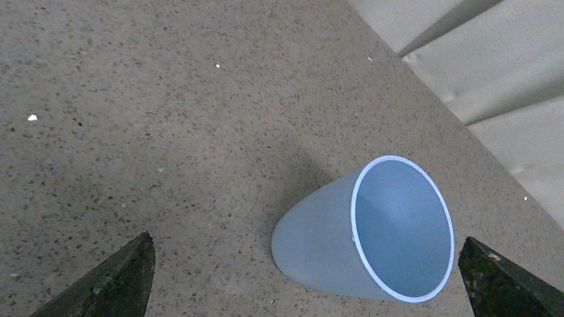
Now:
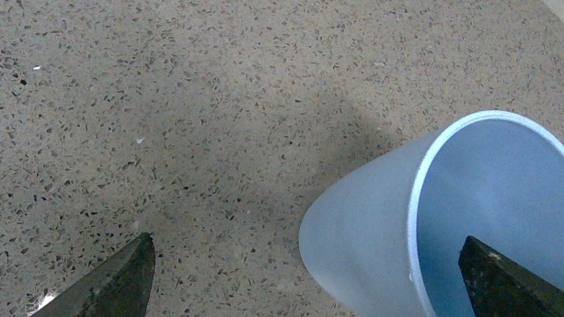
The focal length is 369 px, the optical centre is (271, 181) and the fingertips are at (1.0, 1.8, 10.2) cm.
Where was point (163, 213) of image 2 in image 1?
[177, 223]
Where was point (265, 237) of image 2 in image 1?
[248, 242]
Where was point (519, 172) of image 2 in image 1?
[409, 195]
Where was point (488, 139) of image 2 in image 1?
[391, 173]
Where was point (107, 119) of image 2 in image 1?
[138, 154]
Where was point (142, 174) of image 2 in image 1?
[162, 193]
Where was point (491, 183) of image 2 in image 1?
[395, 202]
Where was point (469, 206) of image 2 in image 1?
[384, 217]
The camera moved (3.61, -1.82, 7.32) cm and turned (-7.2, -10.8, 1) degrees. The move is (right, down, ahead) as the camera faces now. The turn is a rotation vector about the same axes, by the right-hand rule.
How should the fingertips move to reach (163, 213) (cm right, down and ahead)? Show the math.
Match in image 1: (177, 223)
Lens distortion: small
With the camera's turn undone = (177, 223) rotated by (7.2, 10.8, -1) degrees = (249, 177)
Shift in x = 249 − 163 = 86 px
Pixels from centre = 249 − 271 = -22 px
Depth = (focal length × move right − pixels from centre × move ahead) ÷ shift = (369 × 3.61 − (-22) × 7.32) ÷ 86 = (1332.09 − (-161.04)) ÷ 86 = 1493.13 ÷ 86 = 17.4 cm
Right of the camera = (x − centre x) × depth ÷ focal length = (163 − 271) × 17.4 ÷ 369 = -5.1 cm
Down from the camera = (y − centre y) × depth ÷ focal length = (213 − 181) × 17.4 ÷ 369 = 1.5 cm
Offset = (right, down, depth) − fingertips = (-5.1, 1.5, 17.4) − (1.0, 1.8, 10.2) = (-6.1, -0.3, 7.2) cm
Between the fingers? no
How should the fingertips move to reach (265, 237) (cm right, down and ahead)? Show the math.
Match in image 1: (248, 242)
Lens distortion: small
With the camera's turn undone = (248, 242) rotated by (7.2, 10.8, -1) degrees = (318, 195)
Shift in x = 318 − 265 = 53 px
Pixels from centre = 318 − 271 = 47 px
Depth = (focal length × move right − pixels from centre × move ahead) ÷ shift = (369 × 3.61 − 47 × 7.32) ÷ 53 = (1332.09 − 344.04) ÷ 53 = 988.05 ÷ 53 = 18.6 cm
Right of the camera = (x − centre x) × depth ÷ focal length = (265 − 271) × 18.6 ÷ 369 = -0.3 cm
Down from the camera = (y − centre y) × depth ÷ focal length = (237 − 181) × 18.6 ÷ 369 = 2.8 cm
Offset = (right, down, depth) − fingertips = (-0.3, 2.8, 18.6) − (1.0, 1.8, 10.2) = (-1.3, 1.0, 8.4) cm
Between the fingers? no
